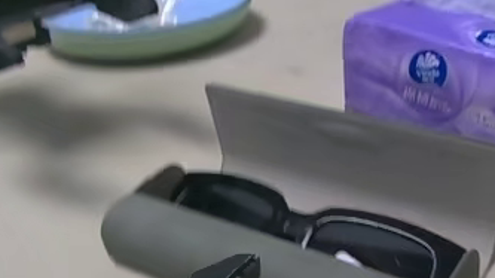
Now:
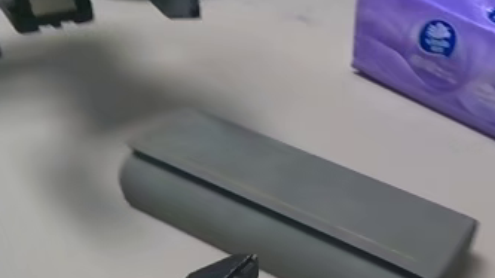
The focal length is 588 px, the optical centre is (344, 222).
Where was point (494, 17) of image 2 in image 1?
[482, 39]
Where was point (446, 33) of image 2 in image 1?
[436, 62]
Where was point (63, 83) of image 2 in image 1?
[53, 150]
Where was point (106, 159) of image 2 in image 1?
[92, 218]
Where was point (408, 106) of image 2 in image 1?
hidden
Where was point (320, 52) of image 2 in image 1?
[313, 100]
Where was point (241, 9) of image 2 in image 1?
[233, 68]
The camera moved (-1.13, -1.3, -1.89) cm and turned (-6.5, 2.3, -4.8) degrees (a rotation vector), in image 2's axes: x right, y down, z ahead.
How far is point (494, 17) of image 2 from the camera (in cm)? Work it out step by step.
In image 1: (482, 39)
Lens distortion: small
With the camera's turn undone = (482, 39) rotated by (6.5, -2.3, 4.8) degrees = (481, -23)
Disparity in y = -23 - 17 = -40 px
Pixels from centre = -23 - 222 = -245 px
Depth = (focal length * move down - pixels from centre * move ahead) / disparity = (588 * (-1.3) - (-245) * (-1.89)) / (-40) = (-764.4 - 463.05) / (-40) = -1227.45 / (-40) = 30.7 cm
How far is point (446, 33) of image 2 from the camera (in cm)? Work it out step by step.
In image 1: (436, 62)
Lens distortion: small
With the camera's turn undone = (436, 62) rotated by (6.5, -2.3, 4.8) degrees = (431, -3)
Disparity in y = -3 - 33 = -36 px
Pixels from centre = -3 - 222 = -225 px
Depth = (focal length * move down - pixels from centre * move ahead) / disparity = (588 * (-1.3) - (-225) * (-1.89)) / (-36) = (-764.4 - 425.25) / (-36) = -1189.65 / (-36) = 33.0 cm
